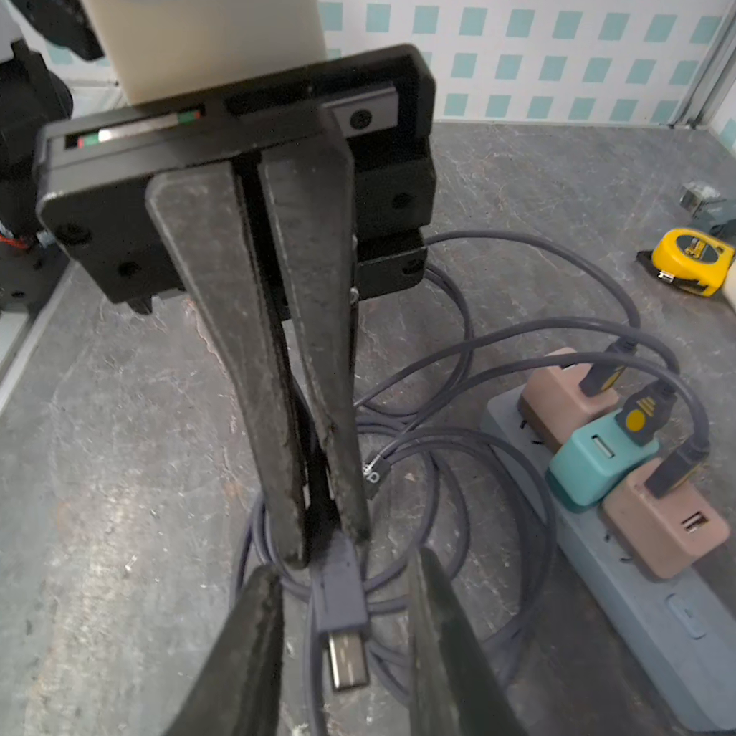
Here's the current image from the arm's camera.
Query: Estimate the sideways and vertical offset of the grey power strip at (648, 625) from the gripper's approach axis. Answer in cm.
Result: right: 14.9, down: 13.6
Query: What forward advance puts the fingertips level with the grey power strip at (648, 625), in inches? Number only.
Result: 3.4
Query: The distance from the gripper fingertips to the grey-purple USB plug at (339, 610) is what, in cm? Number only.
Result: 0.8
